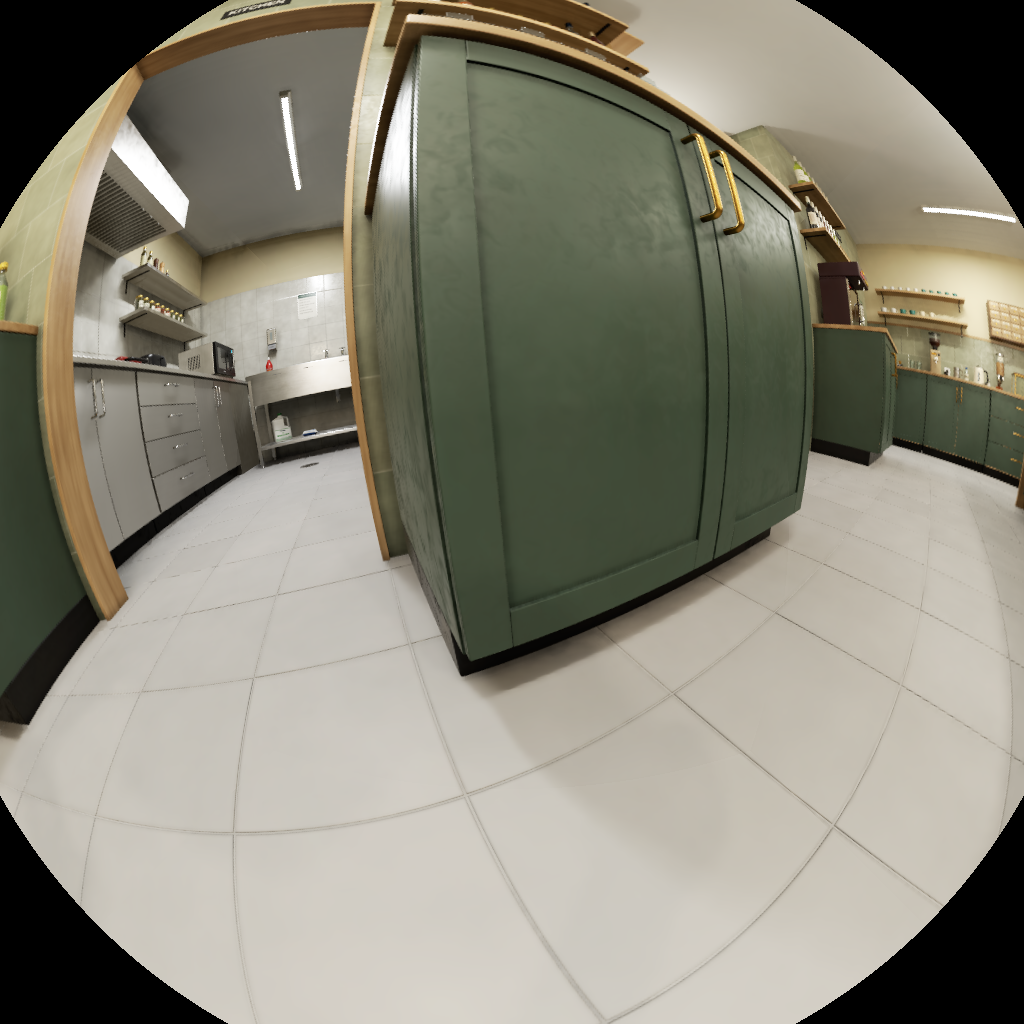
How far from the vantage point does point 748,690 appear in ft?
1.248

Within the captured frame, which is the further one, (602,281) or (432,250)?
(602,281)

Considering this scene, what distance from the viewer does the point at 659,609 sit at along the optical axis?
59.8cm

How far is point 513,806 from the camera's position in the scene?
0.287 metres

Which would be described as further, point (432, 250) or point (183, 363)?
point (183, 363)

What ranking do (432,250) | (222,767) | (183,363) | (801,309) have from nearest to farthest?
1. (432,250)
2. (222,767)
3. (801,309)
4. (183,363)

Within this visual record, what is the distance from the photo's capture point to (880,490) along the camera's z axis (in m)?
1.051

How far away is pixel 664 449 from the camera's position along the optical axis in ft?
1.376

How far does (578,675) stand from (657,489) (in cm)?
28.8

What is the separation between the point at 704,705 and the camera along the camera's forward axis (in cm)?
37.9

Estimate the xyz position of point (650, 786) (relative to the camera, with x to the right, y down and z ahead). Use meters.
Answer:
(0.154, 0.305, 0.287)

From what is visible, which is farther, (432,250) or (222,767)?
(222,767)

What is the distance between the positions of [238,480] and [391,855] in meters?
3.140

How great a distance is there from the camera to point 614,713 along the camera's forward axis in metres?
0.399

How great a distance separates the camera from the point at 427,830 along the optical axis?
0.257 m

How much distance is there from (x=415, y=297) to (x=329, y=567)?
0.784 meters

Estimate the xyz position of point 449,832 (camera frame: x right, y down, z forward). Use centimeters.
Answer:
(-6.5, 33.4, 25.6)

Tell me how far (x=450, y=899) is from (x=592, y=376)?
548mm

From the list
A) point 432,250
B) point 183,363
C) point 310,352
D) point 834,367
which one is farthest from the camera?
point 310,352

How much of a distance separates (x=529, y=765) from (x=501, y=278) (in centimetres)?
51.6

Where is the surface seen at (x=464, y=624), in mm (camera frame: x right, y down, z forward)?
(-51, 120, 362)

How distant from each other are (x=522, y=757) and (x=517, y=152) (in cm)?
67.8

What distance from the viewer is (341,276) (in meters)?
2.980
